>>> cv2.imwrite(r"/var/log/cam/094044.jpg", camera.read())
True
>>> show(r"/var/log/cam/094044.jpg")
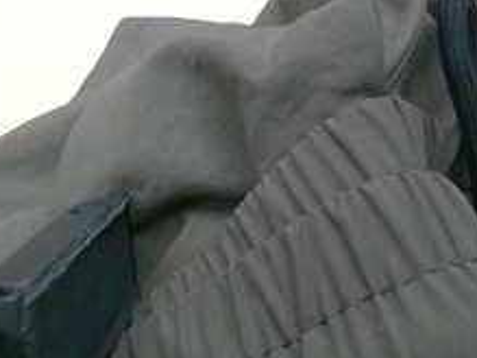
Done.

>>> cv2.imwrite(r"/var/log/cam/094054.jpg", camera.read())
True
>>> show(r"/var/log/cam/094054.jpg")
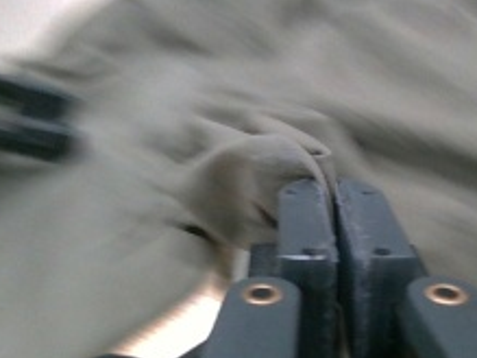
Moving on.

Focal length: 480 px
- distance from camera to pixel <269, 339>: 6.1 cm.
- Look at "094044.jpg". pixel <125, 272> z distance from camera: 9.0 cm.
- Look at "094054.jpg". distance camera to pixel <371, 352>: 7.8 cm.
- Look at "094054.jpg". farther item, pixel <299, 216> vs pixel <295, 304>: Pixel <299, 216>.
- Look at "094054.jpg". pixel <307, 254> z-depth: 8.1 cm.
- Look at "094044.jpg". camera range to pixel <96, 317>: 8.0 cm.
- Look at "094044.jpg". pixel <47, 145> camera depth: 15.7 cm.
